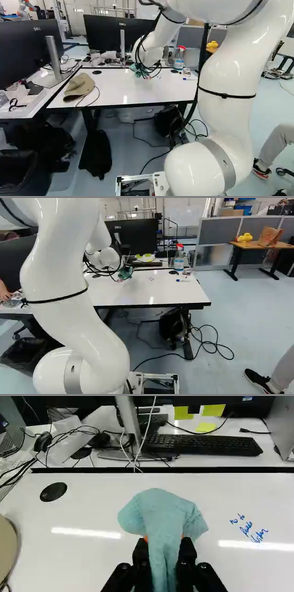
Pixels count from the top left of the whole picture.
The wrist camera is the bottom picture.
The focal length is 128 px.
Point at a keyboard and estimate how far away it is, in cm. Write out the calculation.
Position in the image: (204, 444)
Endpoints: (147, 443), (259, 446)
Apparent span = √((259 − 147)² + (446 − 443)²) = 112 px
Real span ≈ 40.7 cm
Depth = focal length × real span ÷ apparent span = 128 × 40.7 ÷ 112 = 46.5 cm
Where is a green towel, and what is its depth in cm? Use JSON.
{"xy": [163, 510], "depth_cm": 15.3}
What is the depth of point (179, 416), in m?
0.473
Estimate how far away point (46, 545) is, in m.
0.314
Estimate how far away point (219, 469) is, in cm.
44.1
